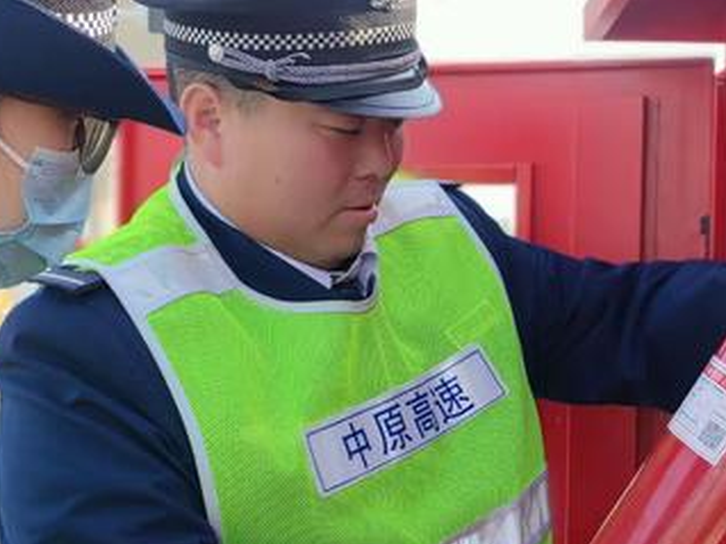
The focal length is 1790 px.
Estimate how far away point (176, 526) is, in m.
1.409
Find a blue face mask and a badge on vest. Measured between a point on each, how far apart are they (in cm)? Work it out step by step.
Blue face mask: at (23, 242), depth ≈ 130.9 cm
Badge on vest: at (401, 419), depth ≈ 155.5 cm
Difference in the image plane ≈ 30.9 cm
Depth difference = 155.5 − 130.9 = 24.6 cm
Straight-line distance = √(difference in the image plane² + depth difference²) = √(30.9² + 24.6²) = 39.5 cm
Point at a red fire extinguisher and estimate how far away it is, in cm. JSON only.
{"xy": [711, 533], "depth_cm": 138.9}
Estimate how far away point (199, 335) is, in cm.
148.0
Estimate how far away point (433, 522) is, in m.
1.533
